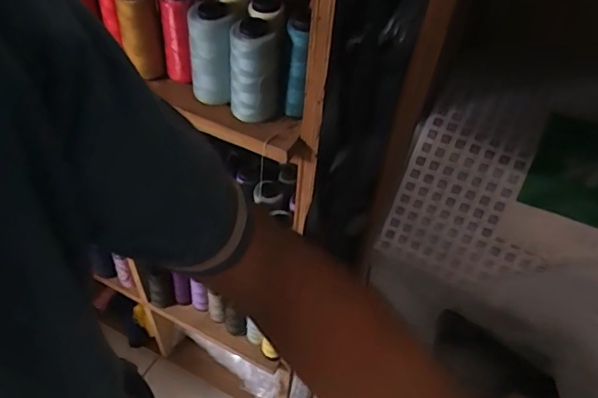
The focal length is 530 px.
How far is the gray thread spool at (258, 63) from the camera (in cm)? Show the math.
Endpoints: (254, 17), (254, 122)
Physical size: about 11.2 cm
Apparent size = 122 - 17 = 105 px
Distance from the camera = focal length * physical size / apparent size = 530 * 11.2 / 105 = 56.5 cm
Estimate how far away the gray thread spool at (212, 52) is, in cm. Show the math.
Endpoints: (212, 0), (212, 105)
Physical size: about 11.5 cm
Apparent size = 105 - 0 = 105 px
Distance from the camera = focal length * physical size / apparent size = 530 * 11.5 / 105 = 58.0 cm
